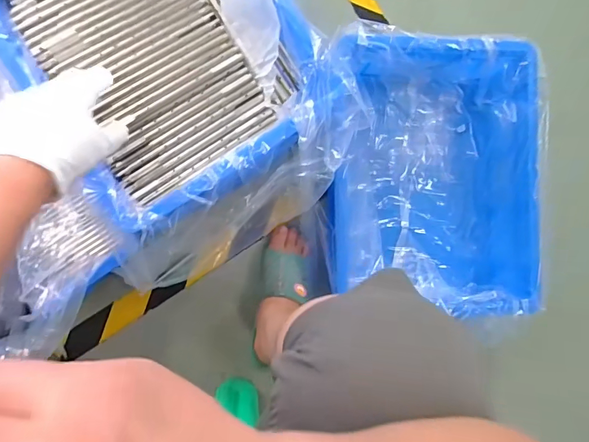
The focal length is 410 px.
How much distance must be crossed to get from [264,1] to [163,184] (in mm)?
245

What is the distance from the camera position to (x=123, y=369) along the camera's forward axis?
139 mm

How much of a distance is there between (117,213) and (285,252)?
27.9 cm

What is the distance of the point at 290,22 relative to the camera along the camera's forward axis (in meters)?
0.471

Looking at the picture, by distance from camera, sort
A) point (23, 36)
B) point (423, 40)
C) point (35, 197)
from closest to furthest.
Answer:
point (35, 197), point (23, 36), point (423, 40)

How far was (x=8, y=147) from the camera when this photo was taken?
322 millimetres

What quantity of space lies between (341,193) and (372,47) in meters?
0.218

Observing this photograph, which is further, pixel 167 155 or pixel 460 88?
pixel 460 88

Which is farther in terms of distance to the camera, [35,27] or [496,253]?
[496,253]

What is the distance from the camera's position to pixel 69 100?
1.144ft

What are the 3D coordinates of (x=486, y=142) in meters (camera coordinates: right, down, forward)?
(0.323, -0.132, 0.691)

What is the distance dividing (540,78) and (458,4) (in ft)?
0.719

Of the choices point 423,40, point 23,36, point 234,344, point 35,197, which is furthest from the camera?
point 234,344

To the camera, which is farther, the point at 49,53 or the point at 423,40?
the point at 423,40

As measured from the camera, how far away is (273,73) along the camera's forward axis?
51.1 cm

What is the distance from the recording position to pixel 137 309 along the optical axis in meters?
0.658

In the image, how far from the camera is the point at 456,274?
0.712 metres

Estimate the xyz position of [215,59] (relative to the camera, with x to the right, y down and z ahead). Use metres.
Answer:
(-0.097, -0.199, 0.506)

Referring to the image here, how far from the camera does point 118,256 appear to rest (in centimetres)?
53.1

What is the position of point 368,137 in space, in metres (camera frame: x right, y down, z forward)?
(0.125, -0.141, 0.696)

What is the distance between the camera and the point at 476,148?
70.9 centimetres

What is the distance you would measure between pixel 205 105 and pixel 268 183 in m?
0.128

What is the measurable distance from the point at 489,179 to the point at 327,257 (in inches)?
12.47
